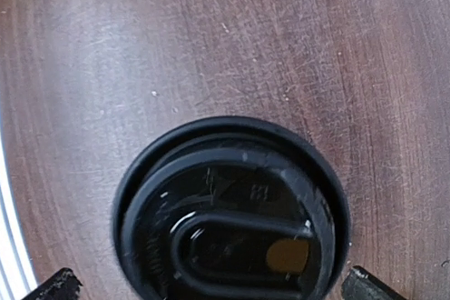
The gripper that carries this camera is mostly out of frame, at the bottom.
To face the lid head-on, the hand should translate 0.006 meters to the right and 0.024 meters up.
Along where the gripper points, the separation between its tips and the lid is 0.011 meters.
